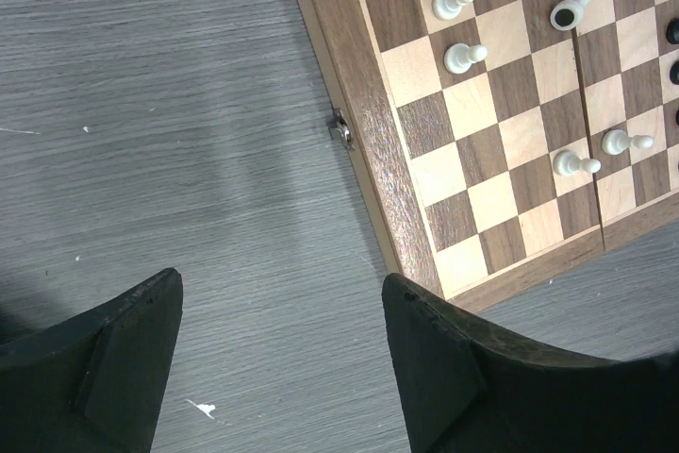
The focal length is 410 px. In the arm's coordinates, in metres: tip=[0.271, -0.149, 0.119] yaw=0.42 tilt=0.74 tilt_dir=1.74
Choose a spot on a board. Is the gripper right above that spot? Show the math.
Board: pixel (627, 54)
Spot straight below the gripper: (245, 231)
Error right in the image ≈ 0.235 m
Error up in the image ≈ 0.107 m
Image right, in the arm's axes = (cos(yaw), sin(yaw)) = (cos(0.42), sin(0.42)) = (0.913, 0.408)
Image up, in the arm's axes = (-sin(yaw), cos(yaw)) = (-0.408, 0.913)
Move = error right × image right + error up × image up = 0.235 × (0.913, 0.408) + 0.107 × (-0.408, 0.913) = (0.171, 0.194) m
Target = tip + move = (0.271, -0.149) + (0.171, 0.194) = (0.442, 0.045) m
Length of the move = √(0.171² + 0.194²) = 0.259 m
Lined up (within 0.02 m)? 0.259 ≥ 0.02, so no
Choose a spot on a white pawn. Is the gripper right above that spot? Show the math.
White pawn: pixel (463, 56)
Spot straight below the gripper: (245, 231)
Error right in the image ≈ 0.117 m
Error up in the image ≈ 0.099 m
Image right, in the arm's axes = (cos(yaw), sin(yaw)) = (cos(0.42), sin(0.42)) = (0.913, 0.408)
Image up, in the arm's axes = (-sin(yaw), cos(yaw)) = (-0.408, 0.913)
Move = error right × image right + error up × image up = 0.117 × (0.913, 0.408) + 0.099 × (-0.408, 0.913) = (0.066, 0.138) m
Target = tip + move = (0.271, -0.149) + (0.066, 0.138) = (0.337, -0.011) m
Length of the move = √(0.066² + 0.138²) = 0.153 m
Lined up (within 0.02 m)? 0.153 ≥ 0.02, so no
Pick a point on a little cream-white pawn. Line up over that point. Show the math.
Little cream-white pawn: pixel (616, 141)
Spot straight below the gripper: (245, 231)
Error right in the image ≈ 0.234 m
Error up in the image ≈ 0.055 m
Image right, in the arm's axes = (cos(yaw), sin(yaw)) = (cos(0.42), sin(0.42)) = (0.913, 0.408)
Image up, in the arm's axes = (-sin(yaw), cos(yaw)) = (-0.408, 0.913)
Move = error right × image right + error up × image up = 0.234 × (0.913, 0.408) + 0.055 × (-0.408, 0.913) = (0.191, 0.146) m
Target = tip + move = (0.271, -0.149) + (0.191, 0.146) = (0.462, -0.003) m
Length of the move = √(0.191² + 0.146²) = 0.240 m
Lined up before moving (within 0.02 m)? 0.240 ≥ 0.02, so no
